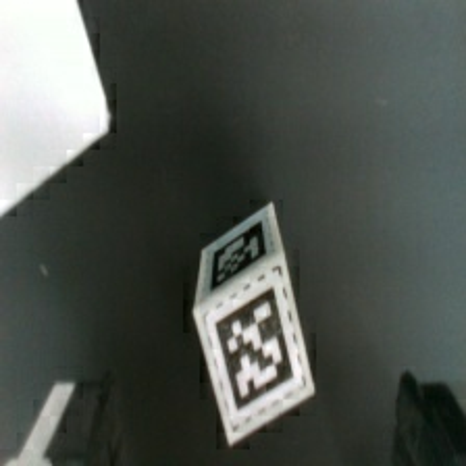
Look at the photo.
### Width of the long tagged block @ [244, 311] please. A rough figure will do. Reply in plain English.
The long tagged block @ [244, 311] has a width of 0.03 m.

